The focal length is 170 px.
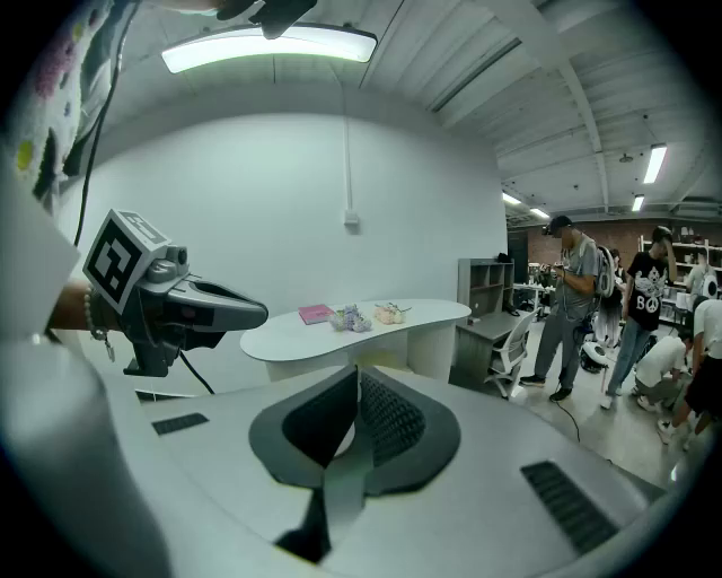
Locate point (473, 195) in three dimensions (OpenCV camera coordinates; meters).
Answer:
(1.084, -0.890, 1.399)

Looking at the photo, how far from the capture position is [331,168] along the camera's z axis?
3.213 feet

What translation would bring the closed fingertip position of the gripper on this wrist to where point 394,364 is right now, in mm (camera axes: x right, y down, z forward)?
(195, 427, 872)

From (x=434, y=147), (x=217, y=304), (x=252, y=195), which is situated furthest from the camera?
(x=434, y=147)

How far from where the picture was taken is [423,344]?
88.0 centimetres

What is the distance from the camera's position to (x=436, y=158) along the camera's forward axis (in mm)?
1217

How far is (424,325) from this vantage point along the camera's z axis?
0.709 meters

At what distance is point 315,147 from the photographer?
92.7cm

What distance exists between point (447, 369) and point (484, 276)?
101.0cm

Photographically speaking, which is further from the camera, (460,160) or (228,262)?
(460,160)

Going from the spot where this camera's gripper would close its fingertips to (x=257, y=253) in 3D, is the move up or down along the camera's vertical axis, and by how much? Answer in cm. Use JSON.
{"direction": "up", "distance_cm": 24.5}

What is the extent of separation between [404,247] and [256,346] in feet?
3.521

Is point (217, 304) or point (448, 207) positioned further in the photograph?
point (448, 207)

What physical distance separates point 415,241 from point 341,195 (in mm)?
624

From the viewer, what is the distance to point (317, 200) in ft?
3.217

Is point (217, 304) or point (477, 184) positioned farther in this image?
point (477, 184)

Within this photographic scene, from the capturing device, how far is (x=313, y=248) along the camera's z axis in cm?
100.8

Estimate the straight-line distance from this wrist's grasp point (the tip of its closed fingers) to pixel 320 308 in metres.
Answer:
0.832

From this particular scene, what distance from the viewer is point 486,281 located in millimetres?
1406

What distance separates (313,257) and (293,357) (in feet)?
2.178

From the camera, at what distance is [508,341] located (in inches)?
43.47

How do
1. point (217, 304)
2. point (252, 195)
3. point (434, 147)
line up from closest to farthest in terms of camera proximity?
point (217, 304) < point (252, 195) < point (434, 147)

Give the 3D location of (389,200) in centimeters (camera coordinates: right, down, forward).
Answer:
(18.6, -60.7, 112.8)

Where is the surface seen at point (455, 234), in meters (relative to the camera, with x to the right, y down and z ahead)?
(0.803, -0.452, 1.356)

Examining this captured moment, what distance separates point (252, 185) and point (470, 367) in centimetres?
224.4

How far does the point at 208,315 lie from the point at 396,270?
1.149 meters

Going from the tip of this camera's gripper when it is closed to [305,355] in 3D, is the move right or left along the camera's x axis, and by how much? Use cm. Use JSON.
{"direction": "left", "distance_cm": 17.9}
